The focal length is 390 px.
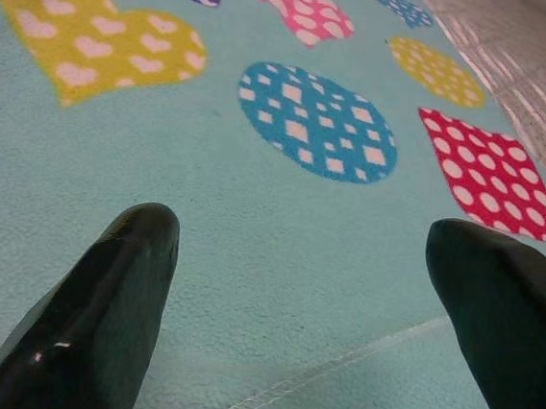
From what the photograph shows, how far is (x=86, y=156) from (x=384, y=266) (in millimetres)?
161

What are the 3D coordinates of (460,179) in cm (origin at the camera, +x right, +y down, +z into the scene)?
(15.5, -2.1, 31.8)

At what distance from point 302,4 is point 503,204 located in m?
0.28

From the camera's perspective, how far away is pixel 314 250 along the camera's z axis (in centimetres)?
20.1

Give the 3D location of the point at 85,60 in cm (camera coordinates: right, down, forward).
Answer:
(-10.6, -8.1, 22.2)

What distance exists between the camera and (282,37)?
350 millimetres

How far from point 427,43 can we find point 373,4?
91mm

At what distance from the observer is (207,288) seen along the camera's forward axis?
0.16 m

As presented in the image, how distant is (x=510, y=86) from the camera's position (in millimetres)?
568

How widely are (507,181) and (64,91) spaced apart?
35.5 cm

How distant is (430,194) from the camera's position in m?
0.28

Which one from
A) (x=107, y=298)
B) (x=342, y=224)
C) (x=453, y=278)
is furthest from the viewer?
(x=342, y=224)

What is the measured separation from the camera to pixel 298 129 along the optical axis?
267 mm

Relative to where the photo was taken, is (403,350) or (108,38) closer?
(403,350)

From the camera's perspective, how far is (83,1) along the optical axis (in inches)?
10.02

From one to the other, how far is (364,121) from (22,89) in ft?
0.76

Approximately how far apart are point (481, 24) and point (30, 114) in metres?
0.85

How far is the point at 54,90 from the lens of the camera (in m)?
0.20

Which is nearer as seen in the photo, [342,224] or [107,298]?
[107,298]

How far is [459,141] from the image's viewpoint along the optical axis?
0.36 metres

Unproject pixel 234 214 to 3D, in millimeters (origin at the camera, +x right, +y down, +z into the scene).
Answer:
(-19, 5, 195)

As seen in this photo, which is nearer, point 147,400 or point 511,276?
point 511,276

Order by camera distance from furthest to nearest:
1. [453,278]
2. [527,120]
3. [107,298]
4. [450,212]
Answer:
[527,120] > [450,212] > [453,278] > [107,298]
